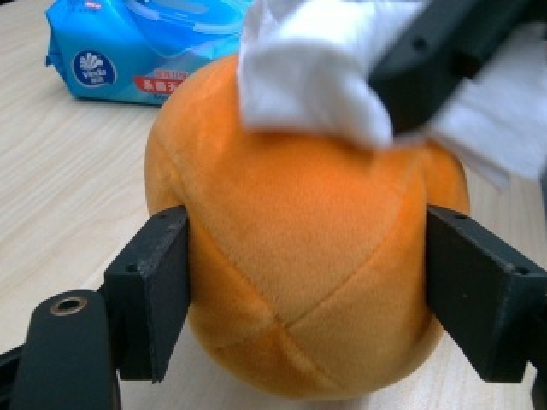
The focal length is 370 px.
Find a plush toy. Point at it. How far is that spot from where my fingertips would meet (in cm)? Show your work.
Where the fingertips would meet: at (305, 229), depth ≈ 11.4 cm
Plush toy: at (311, 320), depth ≈ 7.6 cm
Forward = object depth - fingertip depth = 7.6 - 11.4 = -3.8 cm
Right of the fingertips ≈ -0.2 cm
Down from the fingertips ≈ 1.6 cm
Distance = √(forward² + right² + down²) = √((-3.8)² + (-0.2)² + 1.6²) = 4.1 cm
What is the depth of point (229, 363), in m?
0.09
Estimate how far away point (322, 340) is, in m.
0.08
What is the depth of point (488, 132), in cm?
10.1
